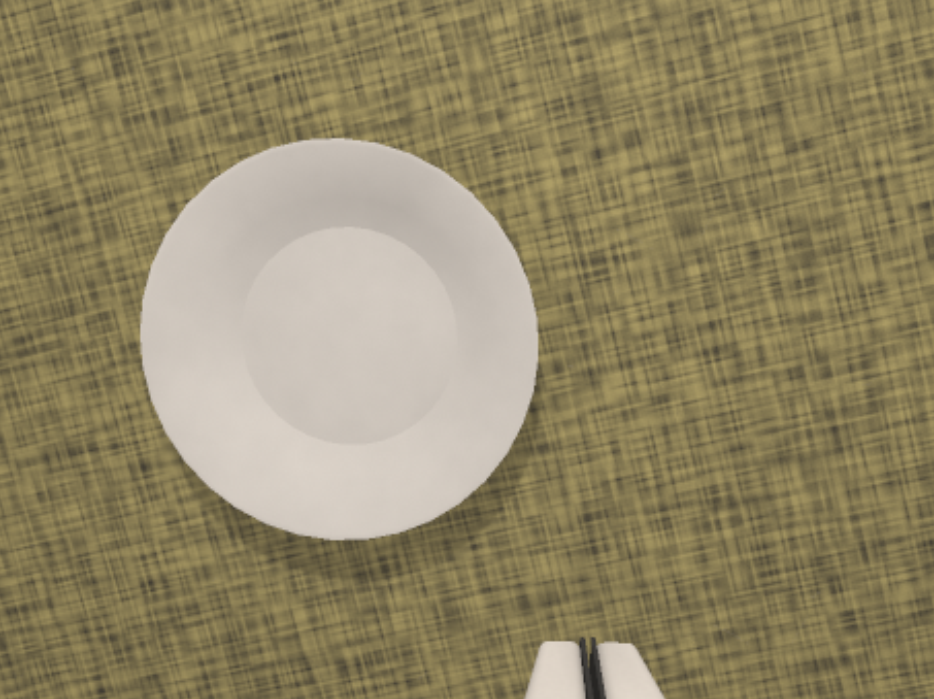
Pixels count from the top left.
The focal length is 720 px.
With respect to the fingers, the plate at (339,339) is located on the left.
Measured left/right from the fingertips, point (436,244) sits 57 millimeters left.
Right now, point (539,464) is 301 millimeters from the gripper tips.
